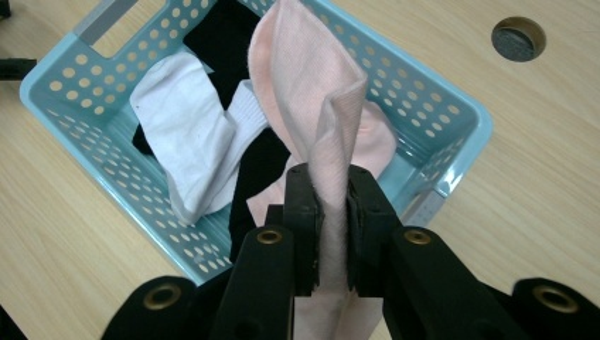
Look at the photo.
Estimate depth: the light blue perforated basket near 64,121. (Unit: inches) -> 9.8in
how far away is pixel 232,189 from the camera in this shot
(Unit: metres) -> 0.272m
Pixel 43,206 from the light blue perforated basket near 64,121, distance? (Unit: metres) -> 0.114m
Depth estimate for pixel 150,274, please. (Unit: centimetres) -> 28.2cm
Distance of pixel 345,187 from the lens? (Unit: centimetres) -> 8.8cm
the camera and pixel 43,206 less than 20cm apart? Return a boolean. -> False
